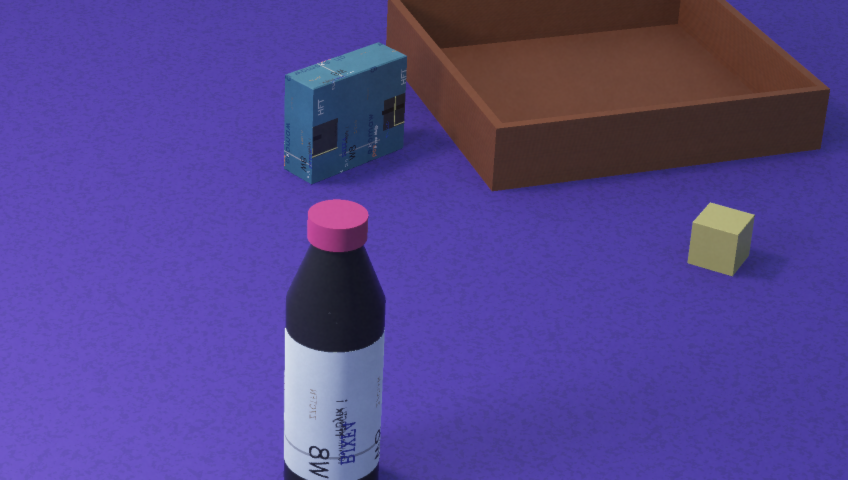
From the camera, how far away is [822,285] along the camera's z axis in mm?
1257

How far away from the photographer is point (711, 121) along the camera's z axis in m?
1.38

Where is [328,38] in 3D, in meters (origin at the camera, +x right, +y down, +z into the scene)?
(-0.075, -0.159, 1.554)

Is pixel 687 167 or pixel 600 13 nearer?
pixel 687 167

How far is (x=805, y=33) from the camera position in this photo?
1605 mm

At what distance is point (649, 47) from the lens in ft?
5.12

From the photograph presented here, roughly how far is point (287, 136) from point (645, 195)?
0.815ft

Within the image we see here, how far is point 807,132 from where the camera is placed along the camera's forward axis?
4.635ft

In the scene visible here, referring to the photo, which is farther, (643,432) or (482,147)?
(482,147)

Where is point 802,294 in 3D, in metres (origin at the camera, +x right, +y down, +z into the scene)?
(0.239, 0.034, 1.246)

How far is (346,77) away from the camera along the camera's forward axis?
1.32 metres

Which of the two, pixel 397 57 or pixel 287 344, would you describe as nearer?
pixel 287 344

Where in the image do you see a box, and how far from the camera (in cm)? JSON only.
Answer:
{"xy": [344, 112], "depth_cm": 133.7}

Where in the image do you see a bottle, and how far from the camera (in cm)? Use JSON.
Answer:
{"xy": [334, 351], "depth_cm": 98.7}

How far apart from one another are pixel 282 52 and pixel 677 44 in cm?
31.4

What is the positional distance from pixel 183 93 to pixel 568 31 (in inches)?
12.60

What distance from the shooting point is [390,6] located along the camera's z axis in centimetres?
150.7

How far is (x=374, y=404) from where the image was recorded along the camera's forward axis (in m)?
1.02

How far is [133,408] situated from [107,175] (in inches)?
10.97
